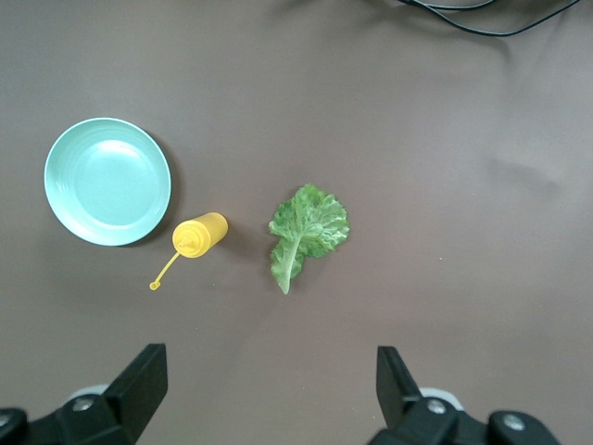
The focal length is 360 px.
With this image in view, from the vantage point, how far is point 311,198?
0.572m

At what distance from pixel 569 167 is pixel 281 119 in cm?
47.4

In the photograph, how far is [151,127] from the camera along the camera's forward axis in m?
0.571

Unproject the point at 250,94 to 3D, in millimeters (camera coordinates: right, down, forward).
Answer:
(-76, -205, 565)

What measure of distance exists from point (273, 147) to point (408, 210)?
241 mm

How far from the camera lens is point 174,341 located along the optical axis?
61.3 cm

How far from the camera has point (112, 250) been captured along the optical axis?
23.44 inches

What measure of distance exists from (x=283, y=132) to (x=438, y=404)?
514 mm

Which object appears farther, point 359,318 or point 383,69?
point 359,318

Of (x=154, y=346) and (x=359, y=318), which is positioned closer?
(x=154, y=346)

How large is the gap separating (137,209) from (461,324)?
1.885ft

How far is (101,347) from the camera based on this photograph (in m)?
0.615

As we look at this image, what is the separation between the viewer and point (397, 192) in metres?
0.583

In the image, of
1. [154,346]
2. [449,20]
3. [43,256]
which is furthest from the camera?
[43,256]

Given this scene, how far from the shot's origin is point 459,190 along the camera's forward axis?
582mm

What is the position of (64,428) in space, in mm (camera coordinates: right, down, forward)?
(-63, 55, 96)

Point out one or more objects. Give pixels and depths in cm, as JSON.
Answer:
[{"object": "lettuce leaf", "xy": [306, 232], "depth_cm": 56.9}, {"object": "yellow squeeze bottle", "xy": [199, 234], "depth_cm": 44.4}, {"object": "mint green plate", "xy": [108, 181], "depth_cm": 57.6}]

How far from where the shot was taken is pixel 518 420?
0.094 metres
